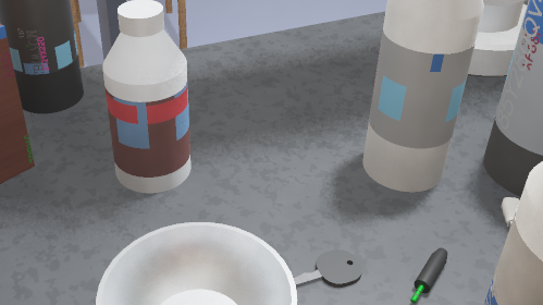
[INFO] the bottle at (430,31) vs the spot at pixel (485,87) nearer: bottle at (430,31)
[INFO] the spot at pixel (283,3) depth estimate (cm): 267.3
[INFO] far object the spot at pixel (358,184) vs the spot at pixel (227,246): spot at pixel (358,184)
